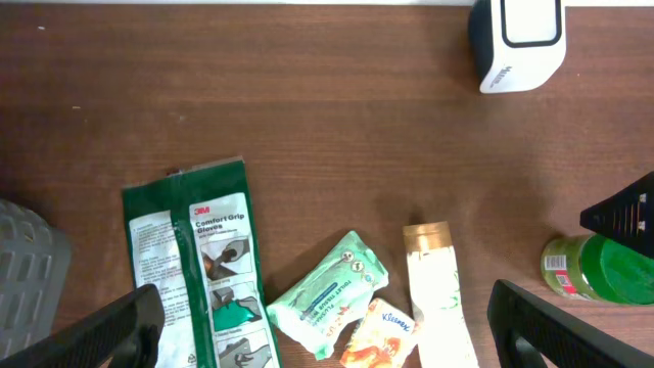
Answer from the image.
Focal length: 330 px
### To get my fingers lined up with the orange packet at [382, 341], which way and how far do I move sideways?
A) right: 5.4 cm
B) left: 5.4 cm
A)

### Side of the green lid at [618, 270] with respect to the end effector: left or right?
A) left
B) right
B)

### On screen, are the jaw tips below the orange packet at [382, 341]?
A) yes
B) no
B)

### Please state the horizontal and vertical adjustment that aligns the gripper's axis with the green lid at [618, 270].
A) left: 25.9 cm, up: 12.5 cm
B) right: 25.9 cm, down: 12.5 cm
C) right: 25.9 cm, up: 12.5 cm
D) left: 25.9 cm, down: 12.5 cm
B)

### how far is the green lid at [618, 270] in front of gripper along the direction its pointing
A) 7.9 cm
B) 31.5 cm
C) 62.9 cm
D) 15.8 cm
D)

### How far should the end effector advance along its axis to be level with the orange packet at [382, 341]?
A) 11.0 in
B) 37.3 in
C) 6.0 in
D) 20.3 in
C)

